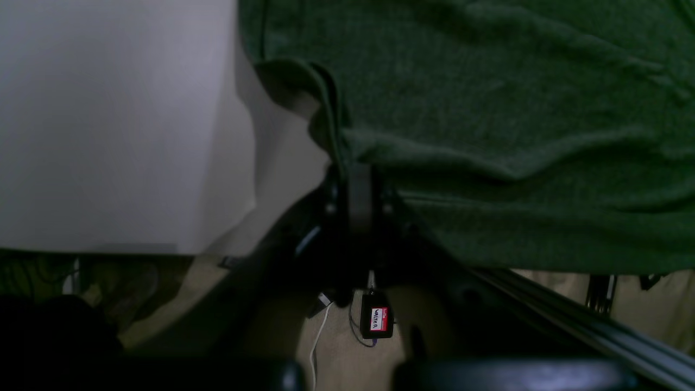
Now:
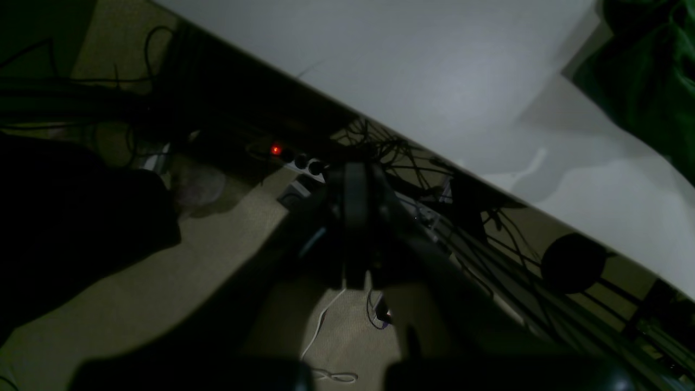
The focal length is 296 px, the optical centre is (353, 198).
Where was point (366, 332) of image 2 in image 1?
[362, 354]
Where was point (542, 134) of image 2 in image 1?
[254, 184]
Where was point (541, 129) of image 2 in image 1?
[250, 181]
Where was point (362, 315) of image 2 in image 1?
[351, 339]
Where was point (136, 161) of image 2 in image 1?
[51, 289]
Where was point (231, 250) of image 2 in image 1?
hidden
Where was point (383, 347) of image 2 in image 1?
[384, 361]
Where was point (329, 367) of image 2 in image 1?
out of view
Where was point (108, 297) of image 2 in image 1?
out of view
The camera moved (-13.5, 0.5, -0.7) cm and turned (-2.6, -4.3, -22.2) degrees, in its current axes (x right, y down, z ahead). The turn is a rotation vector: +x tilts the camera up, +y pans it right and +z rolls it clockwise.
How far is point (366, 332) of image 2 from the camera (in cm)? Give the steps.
Same point in image 1: (362, 354)
Lens distortion: small
With the camera's turn undone = (362, 354) rotated by (2.6, 4.3, 22.2) degrees = (328, 333)
Parallax in x = 328 − 366 = -38 px
Pixels from centre = 328 − 353 = -25 px
Depth = (focal length × move right − pixels from centre × move ahead) / parallax = (296 × (-13.5) − (-25) × (-0.7)) / (-38) = (-3996 − 17.5) / (-38) = -4013.5 / (-38) = 105.6 cm
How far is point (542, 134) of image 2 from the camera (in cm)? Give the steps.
Same point in image 1: (254, 184)
Lens distortion: small
With the camera's turn undone = (254, 184) rotated by (2.6, 4.3, 22.2) degrees = (292, 140)
Parallax in x = 292 − 542 = -250 px
Pixels from centre = 292 − 353 = -61 px
Depth = (focal length × move right − pixels from centre × move ahead) / parallax = (296 × (-13.5) − (-61) × (-0.7)) / (-250) = (-3996 − 42.7) / (-250) = -4038.7 / (-250) = 16.2 cm
